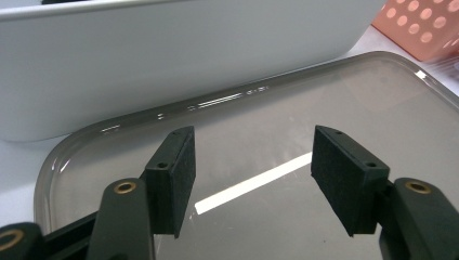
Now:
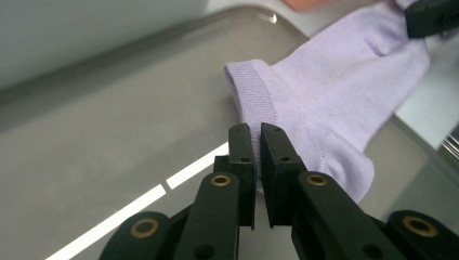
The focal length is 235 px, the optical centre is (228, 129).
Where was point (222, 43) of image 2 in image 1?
[366, 80]
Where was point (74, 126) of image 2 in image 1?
[274, 122]
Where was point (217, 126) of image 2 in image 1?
[377, 141]
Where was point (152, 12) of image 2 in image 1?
[326, 49]
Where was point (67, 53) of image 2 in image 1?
[271, 70]
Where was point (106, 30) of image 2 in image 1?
[298, 58]
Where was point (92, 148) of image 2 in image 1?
[290, 141]
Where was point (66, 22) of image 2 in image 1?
[286, 49]
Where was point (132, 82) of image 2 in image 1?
[307, 98]
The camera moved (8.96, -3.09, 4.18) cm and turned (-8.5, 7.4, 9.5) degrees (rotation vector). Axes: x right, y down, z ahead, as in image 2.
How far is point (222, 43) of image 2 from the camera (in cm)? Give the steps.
Same point in image 1: (366, 80)
Lens distortion: small
Corrected for the turn = (366, 80) rotated by (8.5, -7.4, -9.5) degrees = (321, 27)
Disparity in x = 321 - 222 = 99 px
Pixels from centre = 321 - 228 = 93 px
Depth = (focal length * move right - pixels from centre * move ahead) / disparity = (235 * 8.96 - 93 * 4.18) / 99 = (2105.6 - 388.74) / 99 = 1716.86 / 99 = 17.3 cm
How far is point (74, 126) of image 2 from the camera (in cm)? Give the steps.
Same point in image 1: (274, 122)
Lens distortion: small
Corrected for the turn = (274, 122) rotated by (8.5, -7.4, -9.5) degrees = (239, 82)
Disparity in x = 239 - 74 = 165 px
Pixels from centre = 239 - 228 = 11 px
Depth = (focal length * move right - pixels from centre * move ahead) / disparity = (235 * 8.96 - 11 * 4.18) / 165 = (2105.6 - 45.98) / 165 = 2059.62 / 165 = 12.5 cm
